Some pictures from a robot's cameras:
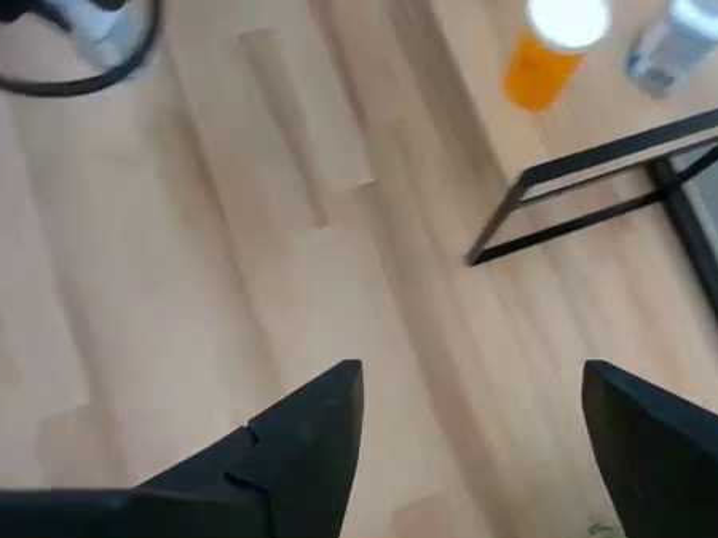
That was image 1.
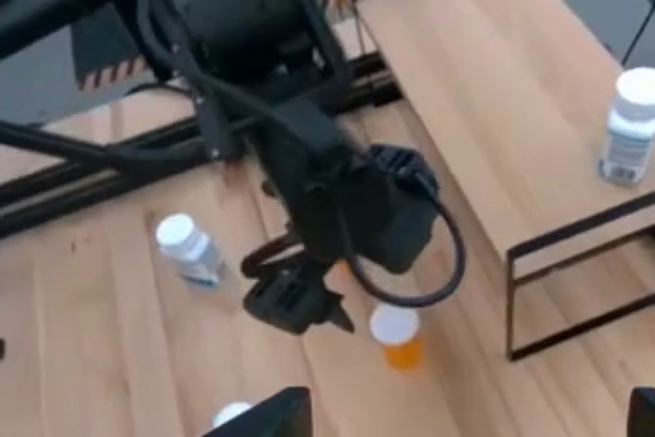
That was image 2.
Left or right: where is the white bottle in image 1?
right
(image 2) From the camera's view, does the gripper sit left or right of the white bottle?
left
